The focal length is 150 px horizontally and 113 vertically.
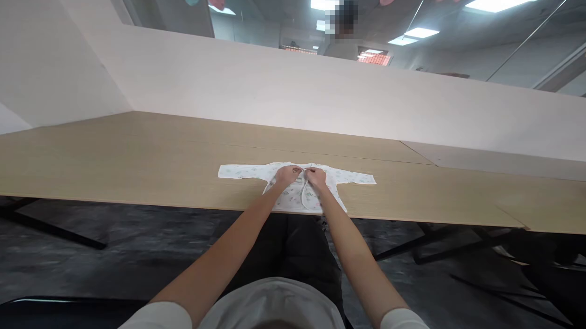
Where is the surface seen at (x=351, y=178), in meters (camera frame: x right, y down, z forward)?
(0.226, 0.071, 0.553)

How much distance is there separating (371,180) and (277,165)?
37.5 centimetres

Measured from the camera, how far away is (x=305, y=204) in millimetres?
414

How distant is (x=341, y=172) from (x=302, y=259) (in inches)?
16.20

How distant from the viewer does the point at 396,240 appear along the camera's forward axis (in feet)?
3.72

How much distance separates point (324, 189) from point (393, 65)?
4.74m

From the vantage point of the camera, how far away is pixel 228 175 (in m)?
0.50

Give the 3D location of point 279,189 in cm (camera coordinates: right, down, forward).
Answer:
(-3.7, 9.3, 41.2)

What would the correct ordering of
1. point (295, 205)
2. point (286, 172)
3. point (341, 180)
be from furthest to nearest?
point (341, 180), point (286, 172), point (295, 205)

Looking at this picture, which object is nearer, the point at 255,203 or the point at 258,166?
the point at 255,203

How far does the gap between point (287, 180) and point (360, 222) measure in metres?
1.13

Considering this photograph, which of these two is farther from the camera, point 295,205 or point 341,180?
point 341,180

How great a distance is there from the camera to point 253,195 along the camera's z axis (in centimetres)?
43.4

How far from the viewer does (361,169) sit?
2.063ft

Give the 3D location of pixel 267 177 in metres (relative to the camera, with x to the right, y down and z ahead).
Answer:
(-0.086, 0.057, 0.510)

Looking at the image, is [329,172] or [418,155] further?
[418,155]

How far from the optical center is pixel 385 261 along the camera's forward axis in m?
0.98

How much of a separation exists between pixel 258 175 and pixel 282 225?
0.30m

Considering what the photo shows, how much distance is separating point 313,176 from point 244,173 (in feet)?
0.78

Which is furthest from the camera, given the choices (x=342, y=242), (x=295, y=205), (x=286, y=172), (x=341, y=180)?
(x=341, y=180)

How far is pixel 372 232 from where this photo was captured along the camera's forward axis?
1.17 m

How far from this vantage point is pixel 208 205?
405 mm

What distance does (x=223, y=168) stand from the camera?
20.77 inches
